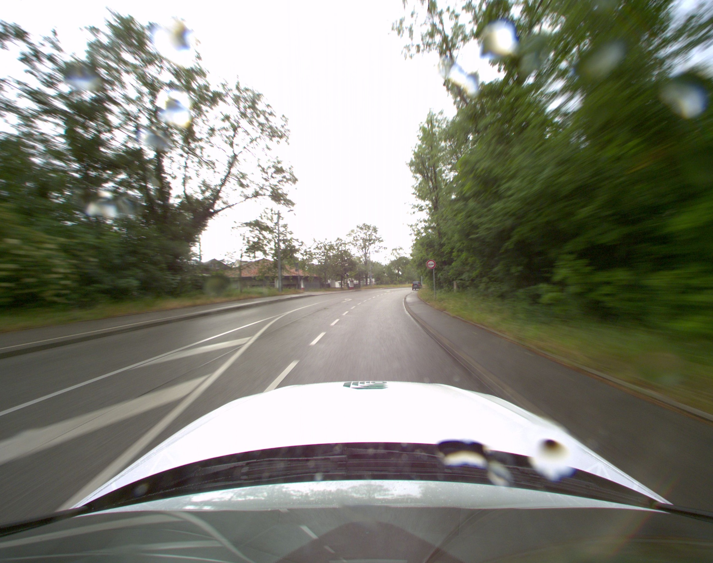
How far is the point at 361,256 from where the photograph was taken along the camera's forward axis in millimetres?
64030

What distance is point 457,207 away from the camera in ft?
24.0

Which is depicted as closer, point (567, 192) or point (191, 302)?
point (567, 192)

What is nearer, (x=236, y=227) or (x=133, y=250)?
(x=133, y=250)

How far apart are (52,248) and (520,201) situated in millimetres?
14403

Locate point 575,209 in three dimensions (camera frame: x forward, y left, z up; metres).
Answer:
(5.77, -4.64, 1.50)

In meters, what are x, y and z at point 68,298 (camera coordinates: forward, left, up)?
(10.11, 11.09, -0.70)

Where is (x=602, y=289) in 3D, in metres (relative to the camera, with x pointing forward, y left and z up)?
(5.57, -5.03, -0.20)

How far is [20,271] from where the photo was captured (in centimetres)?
843

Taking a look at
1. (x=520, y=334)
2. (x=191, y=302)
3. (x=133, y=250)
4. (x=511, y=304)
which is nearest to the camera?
(x=520, y=334)

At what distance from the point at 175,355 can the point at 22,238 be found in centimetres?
830

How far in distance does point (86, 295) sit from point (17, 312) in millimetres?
2592

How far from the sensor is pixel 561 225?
5973mm

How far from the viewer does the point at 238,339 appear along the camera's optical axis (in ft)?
23.3

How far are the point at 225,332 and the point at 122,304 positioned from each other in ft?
23.2

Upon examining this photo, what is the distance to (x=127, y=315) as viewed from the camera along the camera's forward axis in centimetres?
1125

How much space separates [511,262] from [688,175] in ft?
14.7

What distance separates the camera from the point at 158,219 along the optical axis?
1712 centimetres

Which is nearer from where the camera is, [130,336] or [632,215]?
[632,215]

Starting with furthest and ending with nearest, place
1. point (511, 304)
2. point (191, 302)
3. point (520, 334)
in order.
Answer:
point (191, 302), point (511, 304), point (520, 334)

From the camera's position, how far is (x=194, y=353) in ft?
18.7

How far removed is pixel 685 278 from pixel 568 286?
195 centimetres

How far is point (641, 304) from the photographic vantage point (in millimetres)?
4765
